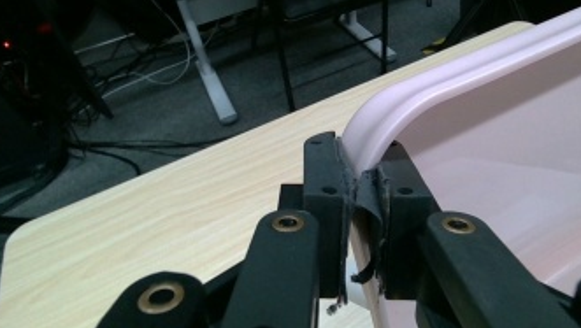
Input: Given the surface at column 232, row 134 and the surface at column 62, row 267, return the one farther from the camera.
Output: The surface at column 232, row 134
Input: Q: distance between the surface at column 320, row 97 and the surface at column 62, row 267?
Output: 4.1 ft
Input: How far are the surface at column 167, row 92 and the surface at column 232, row 134 from each other?
Output: 1.5 ft
Input: Give the depth of the surface at column 134, row 97 relative to the camera.
Output: 5.7 ft
Input: what depth is the surface at column 50, row 318 at
Output: 1.2 ft
Input: The surface at column 134, row 97 to the surface at column 253, row 102, how far?
Output: 1.9 ft
Input: How far away from the viewer does the surface at column 320, row 97 sit?
Output: 5.1 ft
Input: What's the distance from my viewpoint to the surface at column 167, row 92?
Output: 5.7 ft
